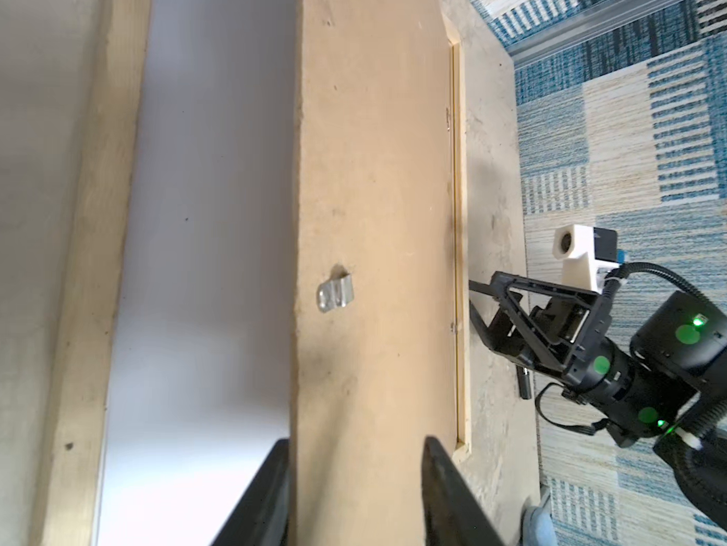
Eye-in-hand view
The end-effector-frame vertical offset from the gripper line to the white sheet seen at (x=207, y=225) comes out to 17 millimeters up.
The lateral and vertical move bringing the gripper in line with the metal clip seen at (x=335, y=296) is 6 millimeters to the left and 28 millimeters up.
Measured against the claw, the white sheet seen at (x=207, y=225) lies left.
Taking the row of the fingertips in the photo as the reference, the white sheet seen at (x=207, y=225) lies above it.
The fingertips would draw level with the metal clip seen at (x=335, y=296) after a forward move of 31 millimeters.
